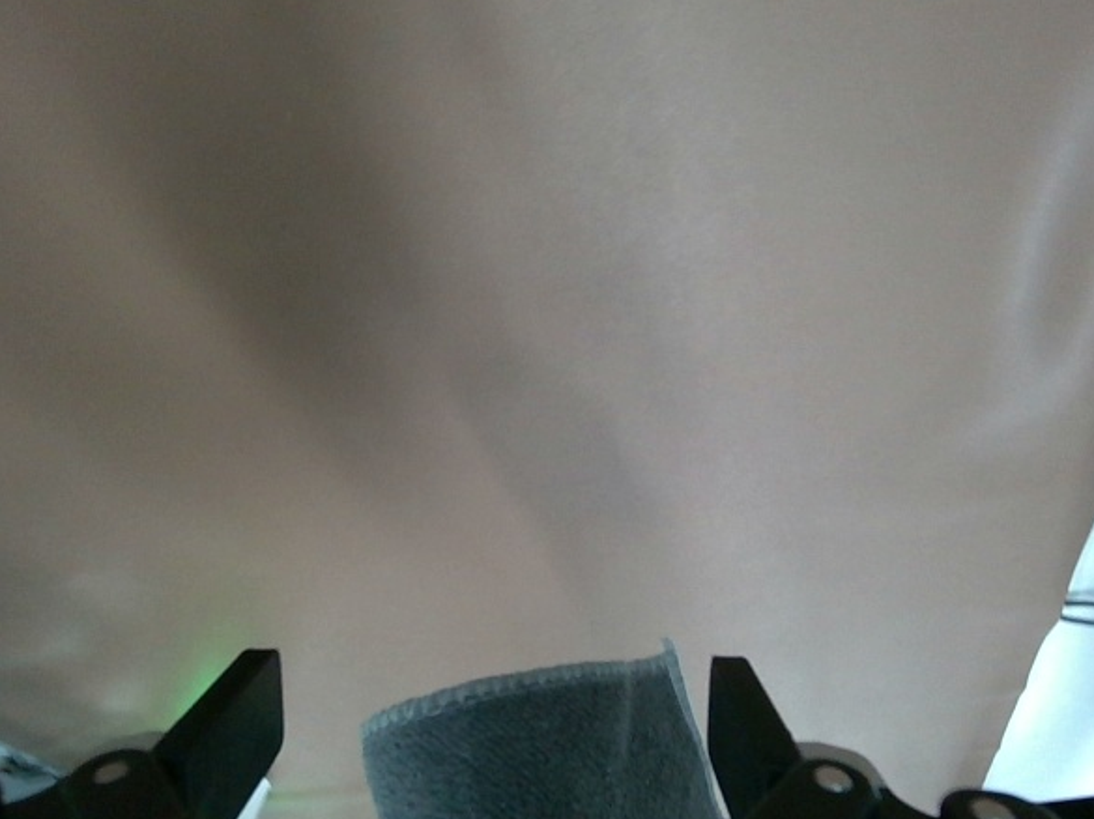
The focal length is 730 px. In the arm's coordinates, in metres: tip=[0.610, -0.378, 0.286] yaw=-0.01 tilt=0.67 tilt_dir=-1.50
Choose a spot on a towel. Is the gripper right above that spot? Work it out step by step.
Towel: at (537, 760)
Spot straight below the gripper: (482, 163)
Offset right in the picture ~ 0.008 m
Offset up in the picture ~ -0.019 m
Picture right, in the arm's axes = (cos(yaw), sin(yaw)) = (cos(-0.01), sin(-0.01)) = (1.000, -0.010)
Picture up, in the arm's axes = (-sin(yaw), cos(yaw)) = (0.010, 1.000)
Move = offset right * picture right + offset up * picture up = 0.008 * (1.000, -0.010) + (-0.019) * (0.010, 1.000) = (0.008, -0.019) m
New position = tip + move = (0.610, -0.378) + (0.008, -0.019) = (0.618, -0.397) m
Distance to move = sqrt(0.008**2 + (-0.019)**2) = 0.021 m
Lined up (within 0.02 m)? 0.021 >= 0.02, so no
